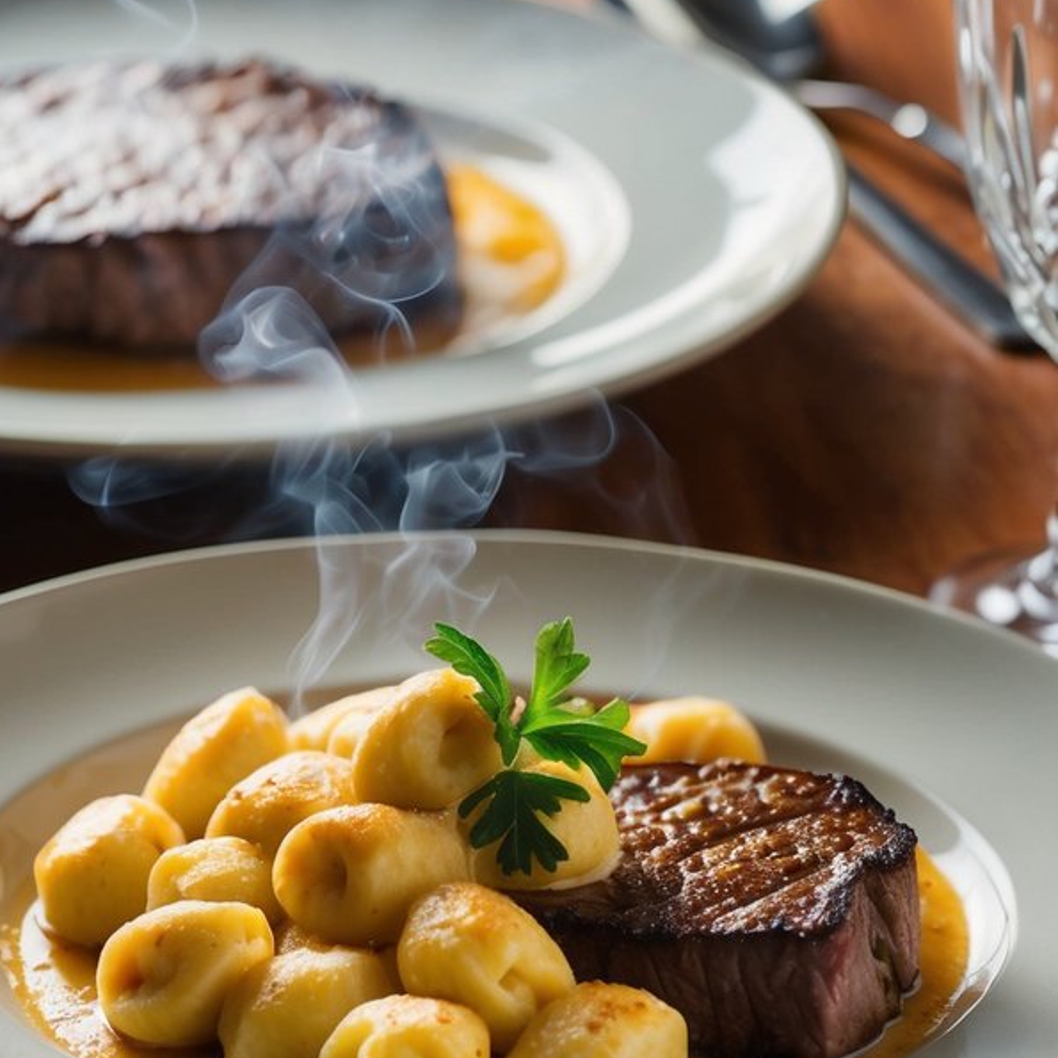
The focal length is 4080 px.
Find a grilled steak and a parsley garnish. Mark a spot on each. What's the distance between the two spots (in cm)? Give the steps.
Grilled steak: pixel (95, 198), depth ≈ 102.5 cm
Parsley garnish: pixel (545, 737), depth ≈ 75.0 cm
Offset across the image ≈ 14.5 cm
Depth offset = 102.5 - 75.0 = 27.5 cm
Straight-line distance = √(offset across the image² + depth offset²) = √(14.5² + 27.5²) = 31.1 cm
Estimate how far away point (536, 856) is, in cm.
74.3
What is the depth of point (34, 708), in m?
0.815
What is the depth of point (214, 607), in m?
0.846
